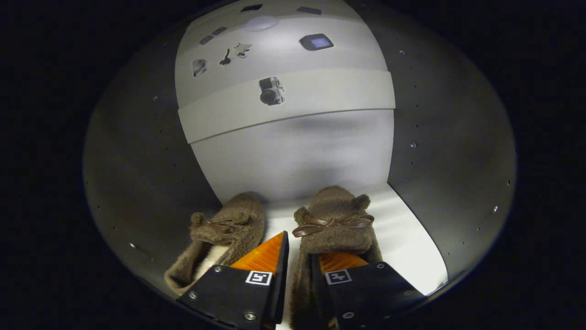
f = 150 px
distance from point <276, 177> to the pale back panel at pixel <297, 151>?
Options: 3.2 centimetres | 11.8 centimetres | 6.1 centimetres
6.1 centimetres

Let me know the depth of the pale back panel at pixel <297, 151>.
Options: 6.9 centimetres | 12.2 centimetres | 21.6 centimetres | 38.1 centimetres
21.6 centimetres

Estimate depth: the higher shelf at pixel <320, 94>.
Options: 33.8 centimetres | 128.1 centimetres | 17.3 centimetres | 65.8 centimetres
17.3 centimetres

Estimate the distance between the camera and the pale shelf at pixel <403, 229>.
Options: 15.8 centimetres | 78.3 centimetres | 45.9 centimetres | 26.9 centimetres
15.8 centimetres

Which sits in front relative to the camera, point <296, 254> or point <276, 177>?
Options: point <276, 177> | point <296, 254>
point <296, 254>

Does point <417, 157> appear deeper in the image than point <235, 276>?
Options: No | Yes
Yes

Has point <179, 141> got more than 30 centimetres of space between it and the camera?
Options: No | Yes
No

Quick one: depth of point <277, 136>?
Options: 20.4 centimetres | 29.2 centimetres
20.4 centimetres

